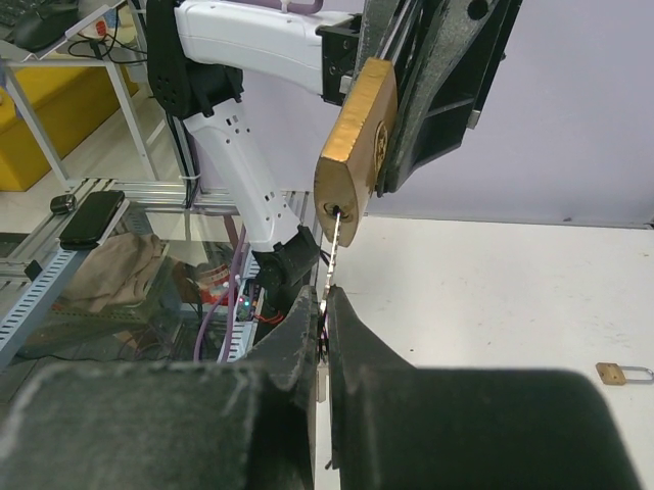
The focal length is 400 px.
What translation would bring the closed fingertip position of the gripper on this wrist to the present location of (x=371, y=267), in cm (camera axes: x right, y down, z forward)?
(7.8, 1.8, 56.5)

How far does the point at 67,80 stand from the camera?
246.5 centimetres

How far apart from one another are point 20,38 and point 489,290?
2.631 ft

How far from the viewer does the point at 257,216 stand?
1.703ft

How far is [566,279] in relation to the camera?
689 mm

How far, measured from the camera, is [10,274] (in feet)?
2.276

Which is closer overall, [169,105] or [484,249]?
[169,105]

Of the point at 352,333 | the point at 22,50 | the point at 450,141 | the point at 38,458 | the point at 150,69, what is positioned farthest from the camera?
the point at 22,50

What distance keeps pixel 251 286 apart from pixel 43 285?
0.367 meters

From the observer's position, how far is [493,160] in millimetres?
802

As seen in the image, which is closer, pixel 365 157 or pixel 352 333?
pixel 352 333

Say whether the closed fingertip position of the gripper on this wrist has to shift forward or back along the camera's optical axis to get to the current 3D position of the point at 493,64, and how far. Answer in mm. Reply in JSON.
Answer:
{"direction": "forward", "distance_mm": 44}

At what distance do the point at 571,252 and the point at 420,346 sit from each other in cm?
37.4

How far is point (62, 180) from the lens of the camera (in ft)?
7.208

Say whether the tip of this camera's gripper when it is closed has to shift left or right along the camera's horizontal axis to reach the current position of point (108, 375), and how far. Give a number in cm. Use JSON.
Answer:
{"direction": "left", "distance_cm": 1.8}

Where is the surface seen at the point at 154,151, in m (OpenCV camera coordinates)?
(-1.081, -0.599, 2.460)

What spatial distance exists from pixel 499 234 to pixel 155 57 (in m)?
0.654

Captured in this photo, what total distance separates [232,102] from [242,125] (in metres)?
0.029

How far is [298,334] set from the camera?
0.316 ft

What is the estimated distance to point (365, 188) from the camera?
13.6 centimetres

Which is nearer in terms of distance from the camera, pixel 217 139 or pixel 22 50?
pixel 217 139

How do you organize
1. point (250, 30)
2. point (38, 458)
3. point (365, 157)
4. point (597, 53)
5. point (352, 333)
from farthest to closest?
point (597, 53)
point (250, 30)
point (365, 157)
point (352, 333)
point (38, 458)

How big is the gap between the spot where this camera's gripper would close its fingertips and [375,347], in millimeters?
62

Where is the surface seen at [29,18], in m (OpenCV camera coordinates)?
(-0.422, -0.323, 0.557)

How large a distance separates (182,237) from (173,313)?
250 mm

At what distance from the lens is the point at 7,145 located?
81.71 inches

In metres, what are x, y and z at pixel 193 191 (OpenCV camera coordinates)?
(-0.294, -0.123, 0.865)
